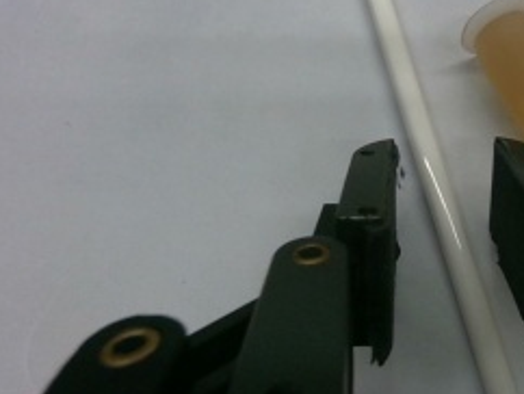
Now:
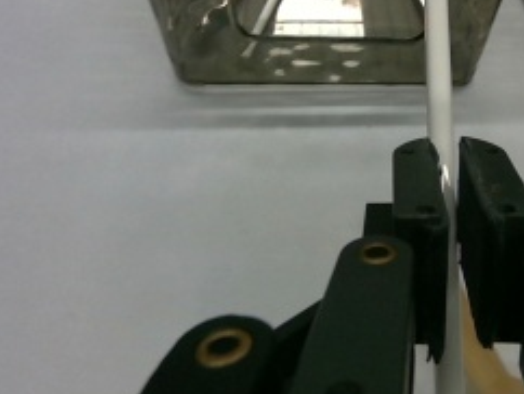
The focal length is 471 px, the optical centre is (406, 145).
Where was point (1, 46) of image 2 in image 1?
out of view
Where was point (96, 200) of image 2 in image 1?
out of view
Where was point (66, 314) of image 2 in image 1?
[60, 124]
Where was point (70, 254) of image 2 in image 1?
[71, 57]
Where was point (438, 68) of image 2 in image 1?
moved
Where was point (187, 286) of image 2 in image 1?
[205, 101]
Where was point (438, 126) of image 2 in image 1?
moved
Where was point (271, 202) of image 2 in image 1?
[320, 6]
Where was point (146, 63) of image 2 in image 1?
out of view
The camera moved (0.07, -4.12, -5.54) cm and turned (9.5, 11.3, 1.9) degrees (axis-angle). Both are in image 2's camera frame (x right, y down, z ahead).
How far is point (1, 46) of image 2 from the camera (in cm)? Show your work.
Match in image 1: out of view, so can't triangulate
Depth ≈ 22.8 cm
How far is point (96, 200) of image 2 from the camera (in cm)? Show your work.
Match in image 1: out of view, so can't triangulate
Depth ≈ 18.7 cm
